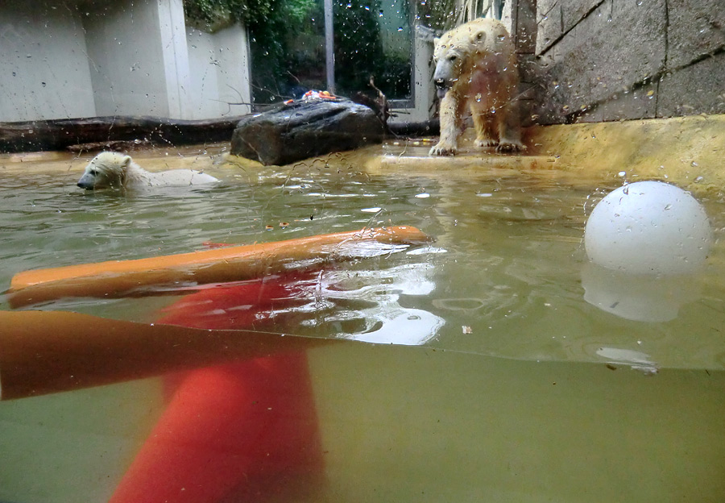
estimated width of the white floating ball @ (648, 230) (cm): 38.4
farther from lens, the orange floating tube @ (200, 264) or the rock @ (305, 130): rock
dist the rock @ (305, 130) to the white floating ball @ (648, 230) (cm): 353.2
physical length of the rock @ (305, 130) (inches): 51.5
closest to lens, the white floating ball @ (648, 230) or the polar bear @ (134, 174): white floating ball
